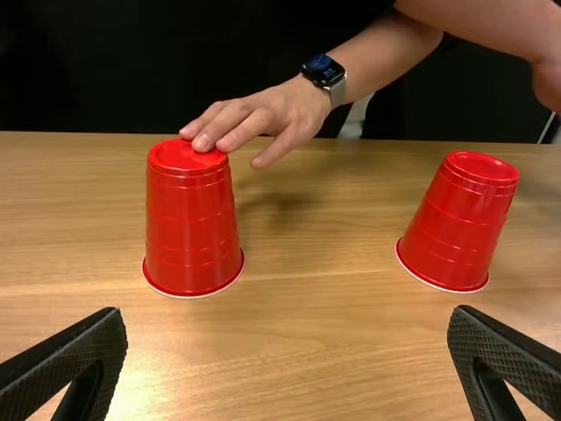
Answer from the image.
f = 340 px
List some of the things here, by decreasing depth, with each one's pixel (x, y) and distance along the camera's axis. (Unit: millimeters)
1. black smartwatch: [324, 72]; 364 mm
2. red plastic cup: [449, 245]; 315 mm
3. red plastic cup: [193, 249]; 274 mm

